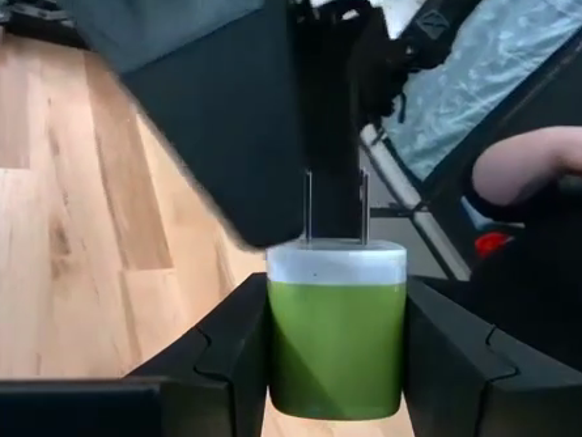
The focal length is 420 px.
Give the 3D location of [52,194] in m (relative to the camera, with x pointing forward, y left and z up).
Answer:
(0.339, 0.192, 0.019)

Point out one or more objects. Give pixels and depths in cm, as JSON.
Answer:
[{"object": "green-and-white plug adapter", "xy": [335, 325], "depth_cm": 8.3}]

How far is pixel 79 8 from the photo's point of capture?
72mm

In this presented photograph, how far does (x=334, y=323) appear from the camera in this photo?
0.274 feet

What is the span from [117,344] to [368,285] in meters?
0.25

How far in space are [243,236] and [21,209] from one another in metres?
0.31

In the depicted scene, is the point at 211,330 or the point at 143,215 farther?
the point at 143,215

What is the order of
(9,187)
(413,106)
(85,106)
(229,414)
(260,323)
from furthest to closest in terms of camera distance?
(413,106) > (85,106) > (9,187) > (260,323) > (229,414)

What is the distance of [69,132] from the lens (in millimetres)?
393

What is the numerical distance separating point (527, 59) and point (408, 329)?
241.3 centimetres

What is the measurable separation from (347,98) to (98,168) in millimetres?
318

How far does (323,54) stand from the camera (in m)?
0.13

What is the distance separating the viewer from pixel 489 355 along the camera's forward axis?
0.213 ft

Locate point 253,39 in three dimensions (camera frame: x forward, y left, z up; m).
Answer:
(0.067, 0.006, 0.028)

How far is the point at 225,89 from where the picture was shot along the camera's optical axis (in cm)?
6.9

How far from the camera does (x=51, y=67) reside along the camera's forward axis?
1.461 feet

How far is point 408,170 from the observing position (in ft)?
8.81

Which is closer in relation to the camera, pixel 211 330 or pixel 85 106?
pixel 211 330
